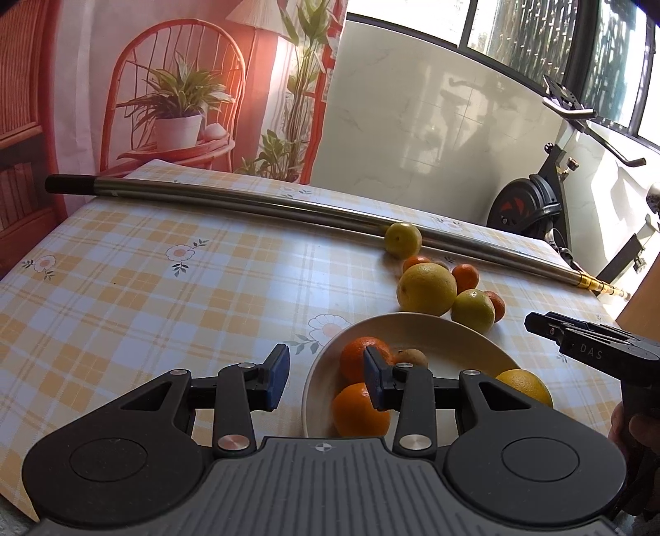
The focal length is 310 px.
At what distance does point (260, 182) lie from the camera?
495mm

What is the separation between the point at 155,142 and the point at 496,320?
740 millimetres

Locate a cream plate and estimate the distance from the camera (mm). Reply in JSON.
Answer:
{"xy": [446, 330], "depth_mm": 253}

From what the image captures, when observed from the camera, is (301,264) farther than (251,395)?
Yes

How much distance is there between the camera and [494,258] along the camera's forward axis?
419mm

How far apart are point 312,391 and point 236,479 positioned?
13.6 centimetres

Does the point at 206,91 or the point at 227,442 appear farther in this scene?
the point at 206,91

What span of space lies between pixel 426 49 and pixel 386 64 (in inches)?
8.47

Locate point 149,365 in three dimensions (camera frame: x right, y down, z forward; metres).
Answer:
(-0.126, 0.063, 0.192)

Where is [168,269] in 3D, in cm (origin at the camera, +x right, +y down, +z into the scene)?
(-15.3, -0.9, 27.5)

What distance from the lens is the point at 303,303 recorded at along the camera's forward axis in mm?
281

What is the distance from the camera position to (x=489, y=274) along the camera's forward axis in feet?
1.320

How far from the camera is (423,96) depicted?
121.1 cm

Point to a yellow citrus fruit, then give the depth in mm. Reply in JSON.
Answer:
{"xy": [523, 383], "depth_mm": 177}

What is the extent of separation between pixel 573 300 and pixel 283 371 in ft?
1.731

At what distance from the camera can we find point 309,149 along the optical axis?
3.881 ft

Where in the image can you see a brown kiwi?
(413, 355)

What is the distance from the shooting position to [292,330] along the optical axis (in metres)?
0.252

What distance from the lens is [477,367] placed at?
24.2 cm

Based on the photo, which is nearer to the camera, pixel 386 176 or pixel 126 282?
pixel 126 282
